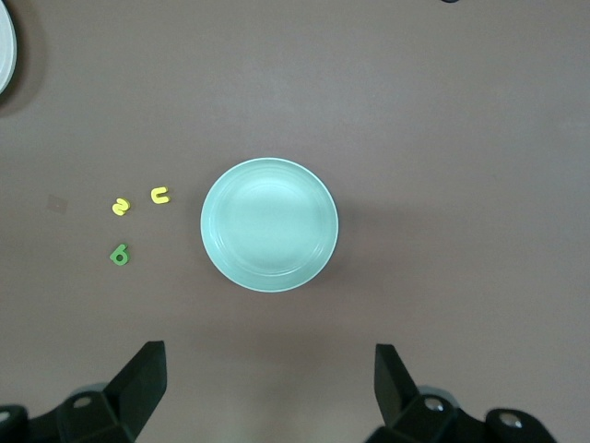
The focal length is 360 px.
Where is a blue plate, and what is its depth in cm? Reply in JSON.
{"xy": [269, 216], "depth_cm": 53.1}
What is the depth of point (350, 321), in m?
0.568
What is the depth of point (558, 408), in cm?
59.4
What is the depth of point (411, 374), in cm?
58.5
